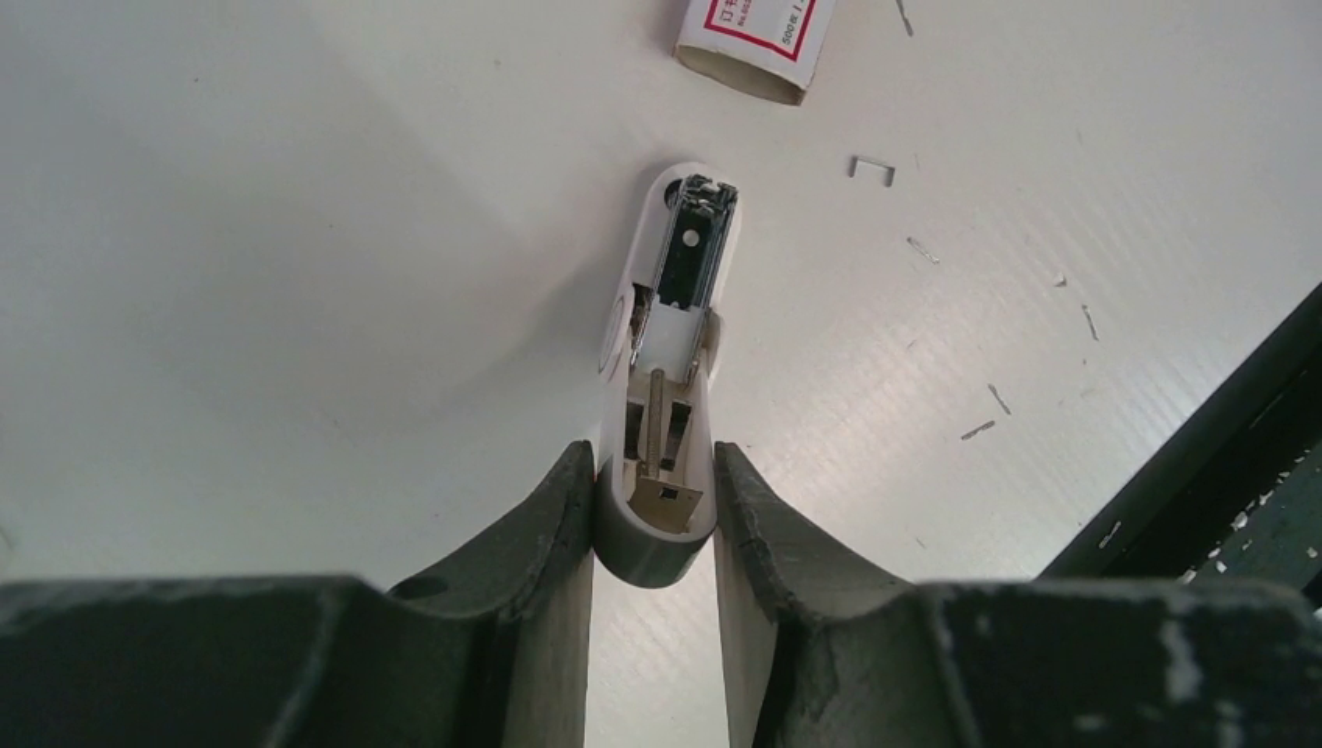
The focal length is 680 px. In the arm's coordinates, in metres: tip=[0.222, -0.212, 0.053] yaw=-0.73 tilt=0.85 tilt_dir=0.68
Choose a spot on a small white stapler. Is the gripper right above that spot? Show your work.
Small white stapler: pixel (674, 337)
Spot straight below the gripper: (656, 457)
Gap right in the image ≈ 0.007 m
Gap up in the image ≈ 0.027 m
Image right, in the arm's axes = (cos(yaw), sin(yaw)) = (cos(-0.73), sin(-0.73)) = (0.745, -0.667)
Image up, in the arm's axes = (-sin(yaw), cos(yaw)) = (0.667, 0.745)
Move = gap right * image right + gap up * image up = 0.007 * (0.745, -0.667) + 0.027 * (0.667, 0.745) = (0.023, 0.015) m
Goal = tip + move = (0.222, -0.212) + (0.023, 0.015) = (0.245, -0.197) m
Length of the move = sqrt(0.023^2 + 0.015^2) = 0.027 m
Lined up (within 0.02 m)? 0.027 >= 0.02, so no
